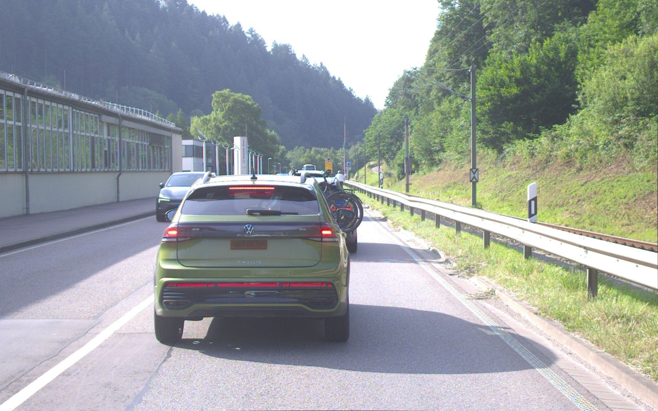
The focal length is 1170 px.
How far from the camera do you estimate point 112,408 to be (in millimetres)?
7580

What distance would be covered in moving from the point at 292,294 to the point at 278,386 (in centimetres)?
103

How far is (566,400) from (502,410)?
1.85 ft

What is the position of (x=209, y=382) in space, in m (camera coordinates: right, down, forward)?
(-0.84, 1.30, 8.45)

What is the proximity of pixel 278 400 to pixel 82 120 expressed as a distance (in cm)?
3791

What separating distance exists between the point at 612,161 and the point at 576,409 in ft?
171

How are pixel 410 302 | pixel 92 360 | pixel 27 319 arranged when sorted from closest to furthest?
pixel 92 360, pixel 27 319, pixel 410 302

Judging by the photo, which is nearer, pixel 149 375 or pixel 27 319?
pixel 149 375

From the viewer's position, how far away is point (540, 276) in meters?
14.9

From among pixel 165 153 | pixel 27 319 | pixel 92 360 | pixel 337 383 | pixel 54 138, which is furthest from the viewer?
pixel 165 153

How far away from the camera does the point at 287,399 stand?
797 centimetres

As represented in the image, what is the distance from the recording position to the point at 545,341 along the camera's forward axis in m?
10.8

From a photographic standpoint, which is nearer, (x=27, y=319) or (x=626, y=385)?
(x=626, y=385)

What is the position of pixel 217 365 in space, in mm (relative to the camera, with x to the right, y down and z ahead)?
(-868, 1290, 9289)

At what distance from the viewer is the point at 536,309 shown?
12735 millimetres

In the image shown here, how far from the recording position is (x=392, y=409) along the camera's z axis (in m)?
7.67

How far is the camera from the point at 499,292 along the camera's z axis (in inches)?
583

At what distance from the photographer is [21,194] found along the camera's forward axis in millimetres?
35508

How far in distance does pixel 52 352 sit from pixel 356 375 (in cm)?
271

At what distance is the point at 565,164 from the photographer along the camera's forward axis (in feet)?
221

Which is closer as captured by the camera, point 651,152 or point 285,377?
point 285,377

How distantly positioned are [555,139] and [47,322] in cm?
6746

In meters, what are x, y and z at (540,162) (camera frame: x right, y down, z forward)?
(14.01, -2.55, 76.88)
